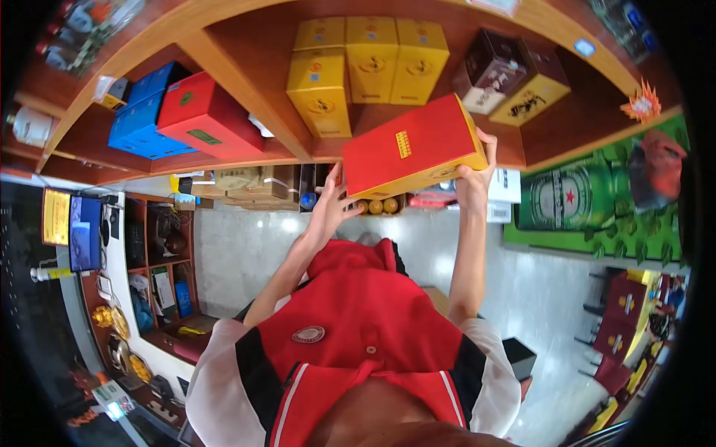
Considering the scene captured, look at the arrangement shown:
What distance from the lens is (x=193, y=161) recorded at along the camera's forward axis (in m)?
0.626

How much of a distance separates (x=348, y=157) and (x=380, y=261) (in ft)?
0.967

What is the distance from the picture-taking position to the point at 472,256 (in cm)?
39.1

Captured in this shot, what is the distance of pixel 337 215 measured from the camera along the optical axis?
475 mm

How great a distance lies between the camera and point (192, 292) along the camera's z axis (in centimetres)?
154.5

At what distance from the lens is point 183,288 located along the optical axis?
148.3cm

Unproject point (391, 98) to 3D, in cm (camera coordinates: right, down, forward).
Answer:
(11.5, -28.7, 52.8)

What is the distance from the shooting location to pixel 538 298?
4.571 feet

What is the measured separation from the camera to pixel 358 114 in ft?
1.861

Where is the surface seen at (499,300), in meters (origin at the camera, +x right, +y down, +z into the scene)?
(1.157, 0.686, 1.353)

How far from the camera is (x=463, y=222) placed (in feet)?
1.289

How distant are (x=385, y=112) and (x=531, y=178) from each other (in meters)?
1.114

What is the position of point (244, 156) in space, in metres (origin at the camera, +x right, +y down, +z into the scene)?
(-0.273, -0.144, 0.559)

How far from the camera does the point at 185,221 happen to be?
1.520 metres
